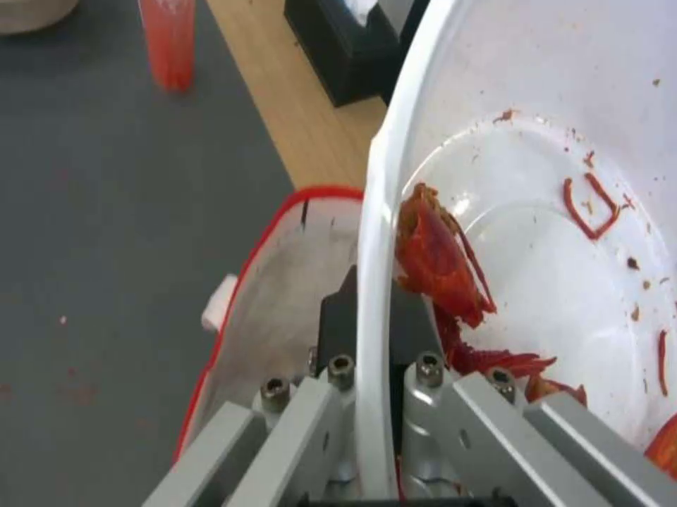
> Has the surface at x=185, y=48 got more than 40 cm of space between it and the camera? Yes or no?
Yes
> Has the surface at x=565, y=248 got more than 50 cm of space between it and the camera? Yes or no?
No
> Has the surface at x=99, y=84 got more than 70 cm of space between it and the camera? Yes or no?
No
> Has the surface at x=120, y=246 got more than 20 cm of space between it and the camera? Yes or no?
Yes
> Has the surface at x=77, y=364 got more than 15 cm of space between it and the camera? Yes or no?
Yes
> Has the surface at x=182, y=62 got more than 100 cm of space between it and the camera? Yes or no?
No
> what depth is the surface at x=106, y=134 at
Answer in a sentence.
As far as I can tell, the surface at x=106, y=134 is 45.8 cm from the camera.
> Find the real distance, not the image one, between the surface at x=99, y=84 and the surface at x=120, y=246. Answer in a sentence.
Between the surface at x=99, y=84 and the surface at x=120, y=246, the distance is 20.0 cm.
